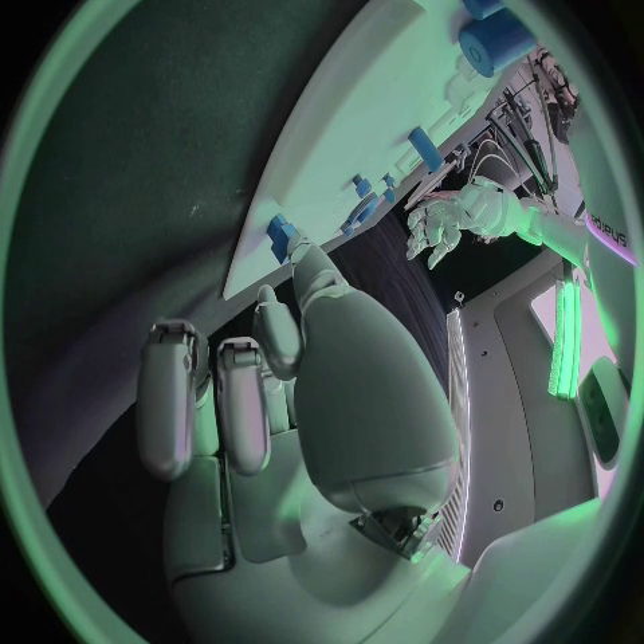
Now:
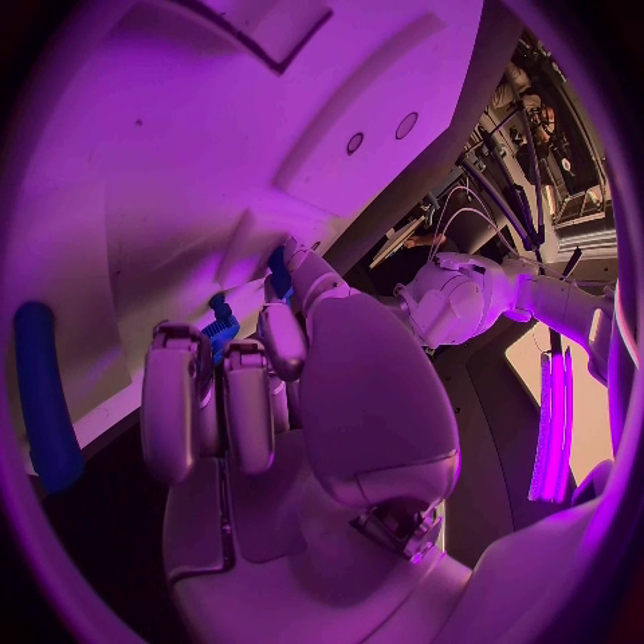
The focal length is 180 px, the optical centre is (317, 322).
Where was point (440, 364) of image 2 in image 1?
[468, 310]
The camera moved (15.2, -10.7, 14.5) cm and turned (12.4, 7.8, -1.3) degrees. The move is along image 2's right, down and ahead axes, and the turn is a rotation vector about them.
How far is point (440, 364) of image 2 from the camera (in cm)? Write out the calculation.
Same point in image 1: (468, 310)
Lens distortion: too large to triangulate
Depth ≈ 258.2 cm
